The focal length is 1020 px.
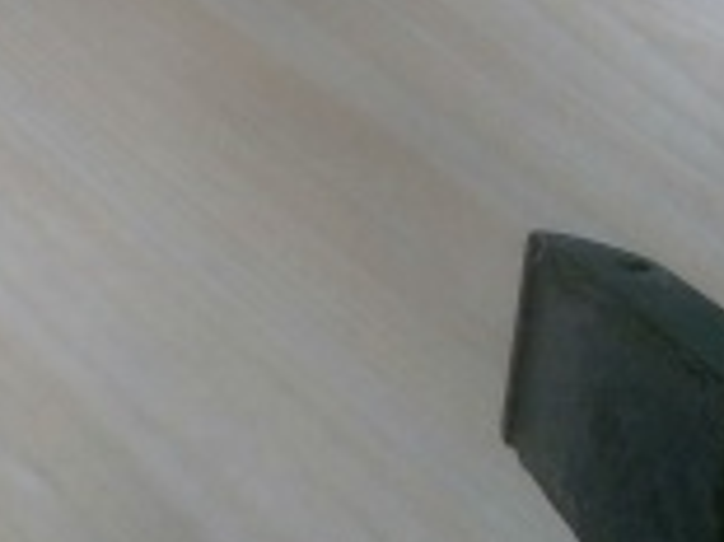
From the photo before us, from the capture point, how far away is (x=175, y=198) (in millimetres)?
190

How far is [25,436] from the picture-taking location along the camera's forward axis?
161 millimetres

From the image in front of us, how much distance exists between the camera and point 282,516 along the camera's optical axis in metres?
0.163

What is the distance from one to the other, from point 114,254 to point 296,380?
0.131 feet

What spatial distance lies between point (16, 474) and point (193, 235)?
54 millimetres

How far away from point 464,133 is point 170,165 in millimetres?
59

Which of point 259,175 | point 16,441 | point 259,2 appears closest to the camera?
point 16,441

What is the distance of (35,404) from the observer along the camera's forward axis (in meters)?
0.164

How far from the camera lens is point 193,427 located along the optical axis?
167mm

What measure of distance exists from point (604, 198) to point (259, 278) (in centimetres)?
6.9

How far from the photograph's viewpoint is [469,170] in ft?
0.673

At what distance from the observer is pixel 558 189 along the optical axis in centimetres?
20.6

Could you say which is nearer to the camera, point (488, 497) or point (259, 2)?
point (488, 497)

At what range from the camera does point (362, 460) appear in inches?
6.71

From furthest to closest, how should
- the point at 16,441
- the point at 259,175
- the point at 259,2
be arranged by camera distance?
the point at 259,2 > the point at 259,175 > the point at 16,441

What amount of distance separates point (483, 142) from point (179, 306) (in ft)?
0.231

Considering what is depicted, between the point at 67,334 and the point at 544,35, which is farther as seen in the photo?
the point at 544,35

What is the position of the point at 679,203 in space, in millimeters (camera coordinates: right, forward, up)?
(58, 209, 13)

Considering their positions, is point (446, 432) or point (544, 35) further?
point (544, 35)

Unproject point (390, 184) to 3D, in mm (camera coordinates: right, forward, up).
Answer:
(4, 200, 17)

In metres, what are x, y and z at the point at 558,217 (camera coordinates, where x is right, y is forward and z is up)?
(0.035, 0.203, 0.010)

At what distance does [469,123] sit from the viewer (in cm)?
21.1

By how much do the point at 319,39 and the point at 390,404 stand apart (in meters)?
0.082
